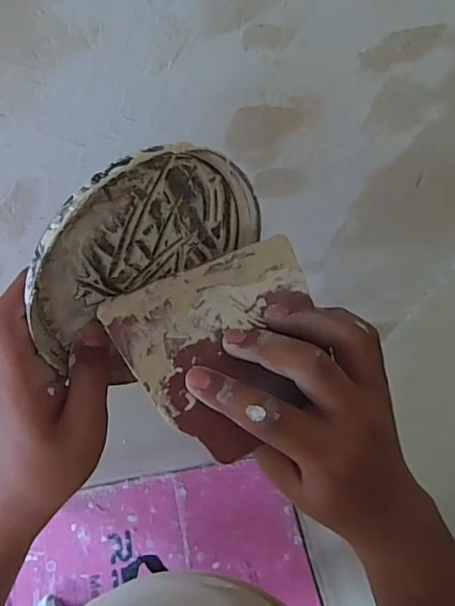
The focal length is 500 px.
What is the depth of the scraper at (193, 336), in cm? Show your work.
Endpoints: (118, 352), (305, 279)
Physical span ≈ 11.3 cm
Span in the image = sqrt((305 - 118)^2 + (352 - 279)^2) = 201 px
Depth = focal length * physical span / span in the image = 500 * 11.3 / 201 = 28.1 cm
